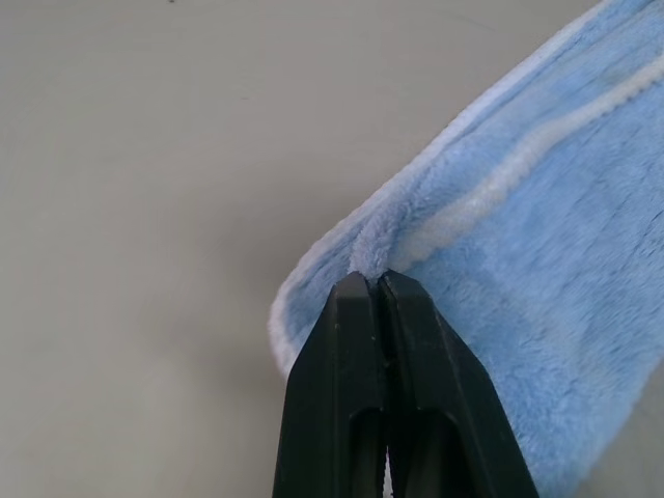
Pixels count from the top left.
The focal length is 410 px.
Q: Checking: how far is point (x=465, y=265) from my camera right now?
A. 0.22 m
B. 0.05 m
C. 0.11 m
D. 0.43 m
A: C.
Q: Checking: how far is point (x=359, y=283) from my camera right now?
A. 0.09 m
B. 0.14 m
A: A.
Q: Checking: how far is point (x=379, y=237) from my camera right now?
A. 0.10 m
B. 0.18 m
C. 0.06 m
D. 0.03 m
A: A.
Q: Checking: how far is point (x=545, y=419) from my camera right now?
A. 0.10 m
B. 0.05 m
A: A.
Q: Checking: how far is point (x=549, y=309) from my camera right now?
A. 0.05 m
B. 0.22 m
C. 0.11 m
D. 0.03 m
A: C.
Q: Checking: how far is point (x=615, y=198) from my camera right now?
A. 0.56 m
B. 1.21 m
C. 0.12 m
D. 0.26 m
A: C.
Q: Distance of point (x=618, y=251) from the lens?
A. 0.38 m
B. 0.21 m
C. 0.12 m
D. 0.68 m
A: C.
